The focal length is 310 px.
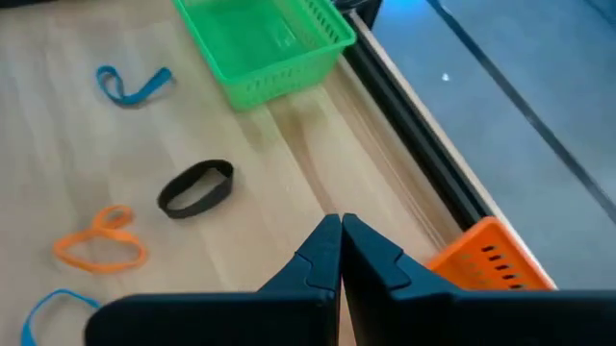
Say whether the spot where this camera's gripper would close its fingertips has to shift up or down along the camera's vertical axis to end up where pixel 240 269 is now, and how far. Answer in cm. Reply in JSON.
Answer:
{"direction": "down", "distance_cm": 4.8}

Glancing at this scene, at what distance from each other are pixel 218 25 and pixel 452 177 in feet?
0.83

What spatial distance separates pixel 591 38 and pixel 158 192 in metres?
2.51

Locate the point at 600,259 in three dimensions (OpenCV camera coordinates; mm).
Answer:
(1163, 348, 1259)

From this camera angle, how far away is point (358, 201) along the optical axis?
24.8cm

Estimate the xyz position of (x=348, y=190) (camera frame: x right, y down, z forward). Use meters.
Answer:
(0.028, 0.014, 0.251)

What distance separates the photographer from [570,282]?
3.925 ft

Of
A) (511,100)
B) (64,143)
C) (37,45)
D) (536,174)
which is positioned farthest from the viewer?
(511,100)

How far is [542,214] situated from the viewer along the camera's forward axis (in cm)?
129.9

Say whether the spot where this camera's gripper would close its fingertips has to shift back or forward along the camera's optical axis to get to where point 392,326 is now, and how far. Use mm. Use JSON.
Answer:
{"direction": "back", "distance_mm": 53}

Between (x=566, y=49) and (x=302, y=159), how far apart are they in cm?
219.4

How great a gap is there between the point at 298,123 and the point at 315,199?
0.07 metres

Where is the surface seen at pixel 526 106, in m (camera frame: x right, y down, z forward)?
(1.051, -0.334, 1.536)

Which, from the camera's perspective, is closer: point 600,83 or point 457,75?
point 457,75

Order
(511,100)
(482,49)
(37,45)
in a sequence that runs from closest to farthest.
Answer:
(37,45)
(511,100)
(482,49)

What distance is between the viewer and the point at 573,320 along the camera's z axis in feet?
0.11

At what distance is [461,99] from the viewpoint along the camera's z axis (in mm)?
1483

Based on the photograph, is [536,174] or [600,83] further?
[600,83]

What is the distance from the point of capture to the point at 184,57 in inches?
10.88

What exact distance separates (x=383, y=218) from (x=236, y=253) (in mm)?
114

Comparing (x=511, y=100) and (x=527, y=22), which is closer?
(x=511, y=100)

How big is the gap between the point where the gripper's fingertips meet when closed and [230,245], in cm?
13.4

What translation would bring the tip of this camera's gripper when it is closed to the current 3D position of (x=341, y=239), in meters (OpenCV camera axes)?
(-0.003, -0.001, -0.027)

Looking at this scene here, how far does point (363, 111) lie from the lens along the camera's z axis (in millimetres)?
284

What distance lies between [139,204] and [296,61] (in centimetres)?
15.3

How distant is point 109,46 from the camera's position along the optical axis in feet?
0.88

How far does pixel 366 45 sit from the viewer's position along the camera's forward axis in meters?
0.29
